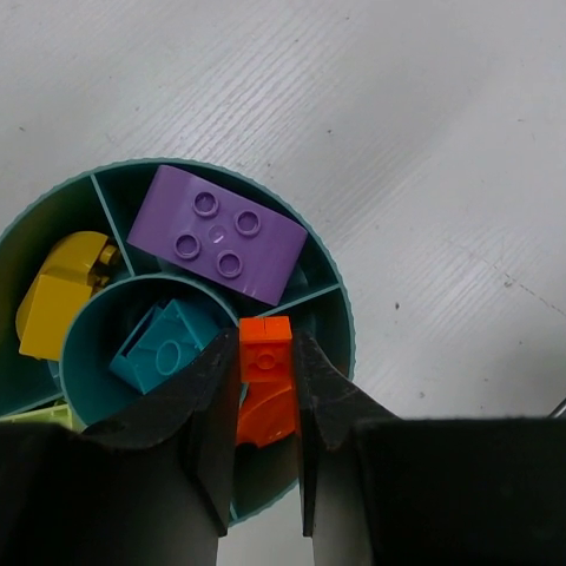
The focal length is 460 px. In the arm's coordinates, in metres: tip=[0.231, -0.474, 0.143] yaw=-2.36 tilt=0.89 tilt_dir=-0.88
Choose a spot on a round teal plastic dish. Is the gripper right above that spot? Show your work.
Round teal plastic dish: at (8, 382)
Where the gripper would land: (264, 339)
Offset right in the image ≈ -0.103 m
Offset up in the image ≈ -0.022 m
Image right, in the arm's axes = (cos(yaw), sin(yaw)) = (cos(-2.36), sin(-2.36)) = (-0.710, -0.704)
Image up, in the arm's axes = (-sin(yaw), cos(yaw)) = (0.704, -0.710)
Move = offset right × image right + offset up × image up = -0.103 × (-0.710, -0.704) + (-0.022) × (0.704, -0.710) = (0.058, 0.088) m
Target = tip + move = (0.231, -0.474) + (0.058, 0.088) = (0.289, -0.386) m
Distance to move = √(0.058² + 0.088²) = 0.105 m
Lined up (within 0.02 m)? 0.105 ≥ 0.02, so no
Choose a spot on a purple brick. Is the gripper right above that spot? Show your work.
Purple brick: at (193, 224)
Where the gripper would land: (264, 339)
Offset right in the image ≈ -0.023 m
Offset up in the image ≈ 0.040 m
Image right, in the arm's axes = (cos(yaw), sin(yaw)) = (cos(-2.36), sin(-2.36)) = (-0.710, -0.704)
Image up, in the arm's axes = (-sin(yaw), cos(yaw)) = (0.704, -0.710)
Move = offset right × image right + offset up × image up = -0.023 × (-0.710, -0.704) + 0.040 × (0.704, -0.710) = (0.044, -0.012) m
Target = tip + move = (0.231, -0.474) + (0.044, -0.012) = (0.275, -0.486) m
Distance to move = √(0.044² + (-0.012)²) = 0.046 m
Lined up (within 0.02 m)? 0.046 ≥ 0.02, so no
